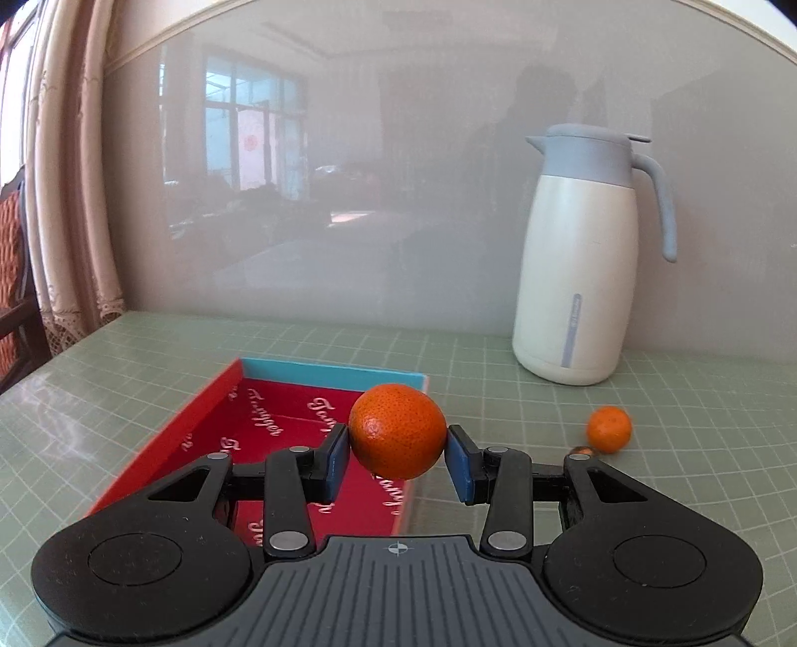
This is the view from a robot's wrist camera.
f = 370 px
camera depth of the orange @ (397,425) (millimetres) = 126
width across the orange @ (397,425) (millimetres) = 35
